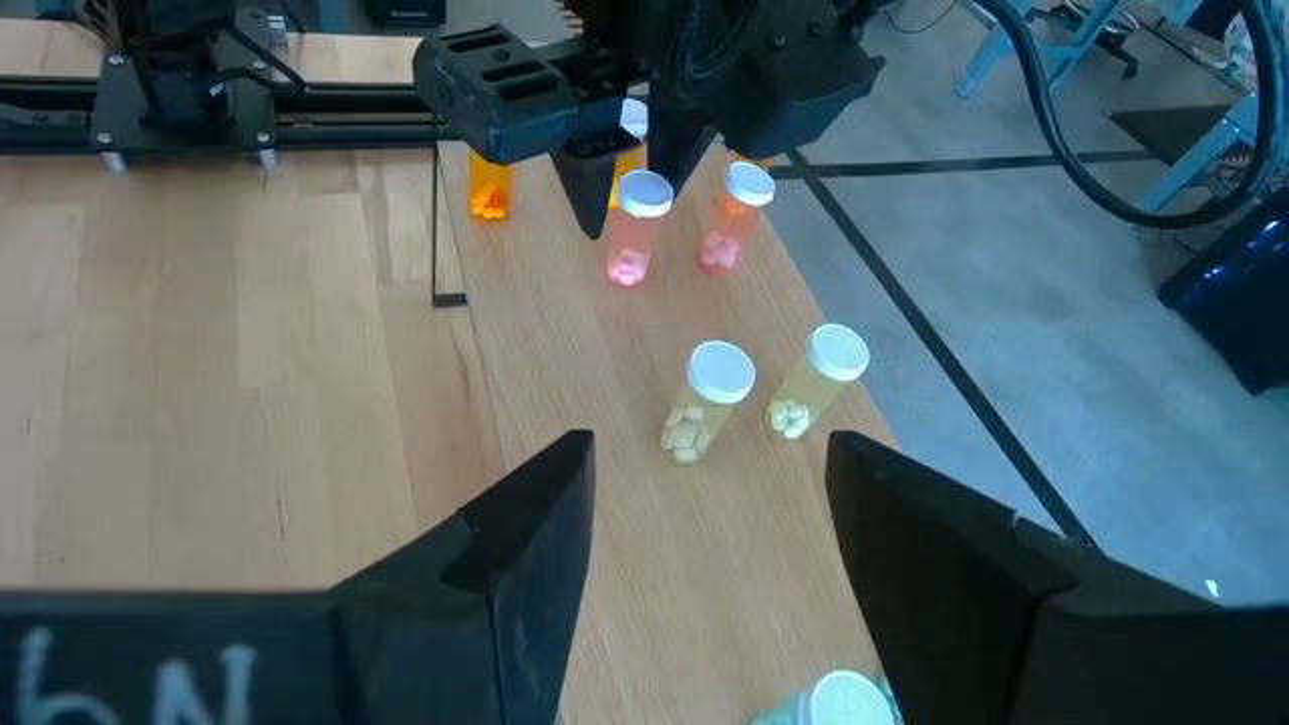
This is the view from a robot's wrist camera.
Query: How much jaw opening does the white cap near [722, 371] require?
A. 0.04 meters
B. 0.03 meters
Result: B
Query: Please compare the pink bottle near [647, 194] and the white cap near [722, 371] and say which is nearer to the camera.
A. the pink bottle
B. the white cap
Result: B
